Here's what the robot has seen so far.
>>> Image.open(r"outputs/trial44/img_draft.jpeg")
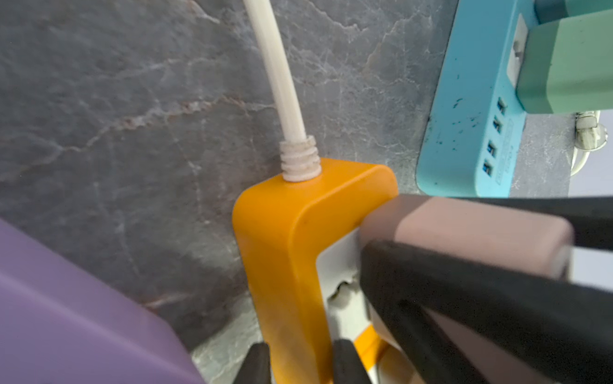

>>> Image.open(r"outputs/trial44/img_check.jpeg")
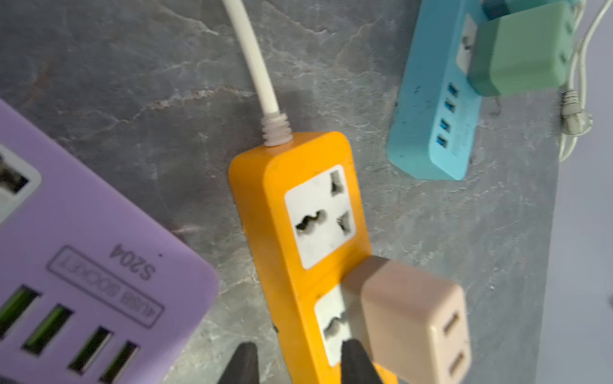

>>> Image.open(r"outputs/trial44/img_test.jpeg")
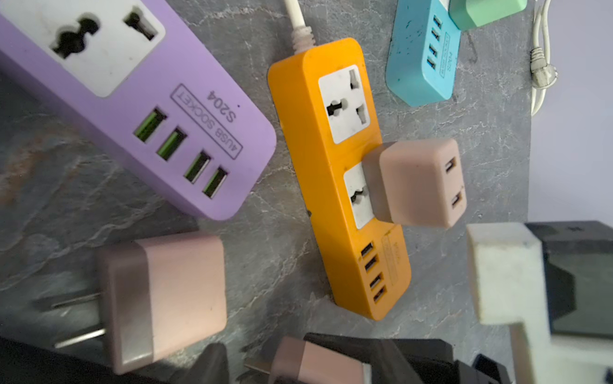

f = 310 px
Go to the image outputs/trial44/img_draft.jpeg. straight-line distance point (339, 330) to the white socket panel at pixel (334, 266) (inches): 0.8
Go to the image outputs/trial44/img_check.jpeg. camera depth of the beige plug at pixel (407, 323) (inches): 4.8
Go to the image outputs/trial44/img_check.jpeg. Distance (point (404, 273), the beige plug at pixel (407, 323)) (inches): 0.8
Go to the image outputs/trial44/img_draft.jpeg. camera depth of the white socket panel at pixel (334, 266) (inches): 3.7
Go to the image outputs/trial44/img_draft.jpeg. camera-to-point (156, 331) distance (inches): 3.0
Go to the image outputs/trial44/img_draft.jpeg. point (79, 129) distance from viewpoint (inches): 2.9
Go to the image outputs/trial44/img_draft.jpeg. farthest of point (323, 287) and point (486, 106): point (486, 106)
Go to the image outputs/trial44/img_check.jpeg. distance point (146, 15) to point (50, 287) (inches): 3.7
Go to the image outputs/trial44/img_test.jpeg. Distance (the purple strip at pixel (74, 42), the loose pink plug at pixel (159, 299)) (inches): 3.4
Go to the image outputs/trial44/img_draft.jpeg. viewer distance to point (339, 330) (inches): 3.9
